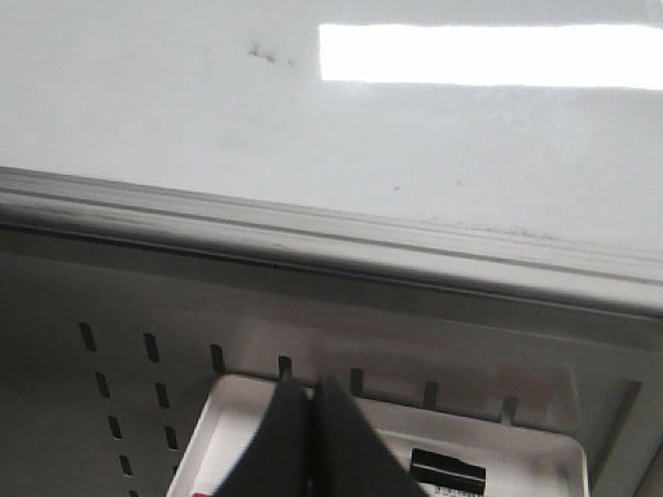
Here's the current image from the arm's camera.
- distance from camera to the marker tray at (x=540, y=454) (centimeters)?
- The range from the camera to the marker tray at (x=540, y=454) is 35 cm.
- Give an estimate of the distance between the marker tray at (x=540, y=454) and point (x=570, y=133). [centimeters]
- Measured point to point, the marker tray at (x=540, y=454) and point (x=570, y=133) are 19 cm apart.
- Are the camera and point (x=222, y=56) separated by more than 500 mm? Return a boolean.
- false
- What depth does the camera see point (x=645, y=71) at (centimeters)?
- Relative to the camera, point (x=645, y=71) sits at a depth of 24 cm.
